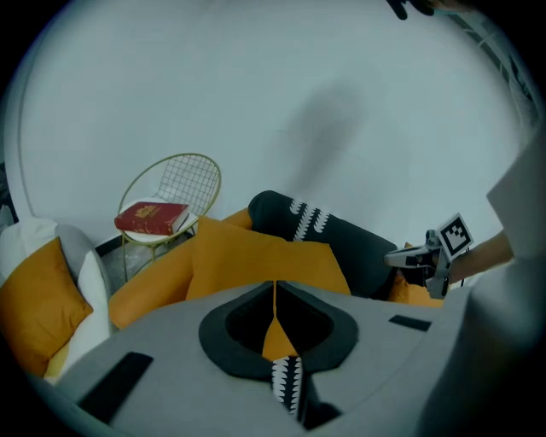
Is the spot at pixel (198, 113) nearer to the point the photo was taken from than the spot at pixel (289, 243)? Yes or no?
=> No
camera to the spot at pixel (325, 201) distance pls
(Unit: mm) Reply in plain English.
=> From the lens, the spot at pixel (325, 201) is about 578 millimetres away.
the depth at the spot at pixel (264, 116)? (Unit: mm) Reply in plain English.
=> As far as I can tell, the spot at pixel (264, 116) is 508 millimetres from the camera.
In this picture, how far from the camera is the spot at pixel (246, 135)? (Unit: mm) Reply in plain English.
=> As far as I can tell, the spot at pixel (246, 135) is 560 millimetres from the camera.
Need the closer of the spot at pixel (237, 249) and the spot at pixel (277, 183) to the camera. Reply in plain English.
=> Between the spot at pixel (237, 249) and the spot at pixel (277, 183), the lens is nearest to the spot at pixel (237, 249).
